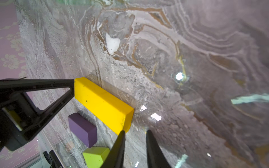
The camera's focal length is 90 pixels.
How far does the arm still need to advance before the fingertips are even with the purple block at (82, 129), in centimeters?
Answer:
3.7 cm.
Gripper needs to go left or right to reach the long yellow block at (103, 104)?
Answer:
Left.
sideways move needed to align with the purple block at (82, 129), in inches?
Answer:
Left 3.2 in.
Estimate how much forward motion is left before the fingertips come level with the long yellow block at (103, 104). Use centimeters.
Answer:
1.9 cm.
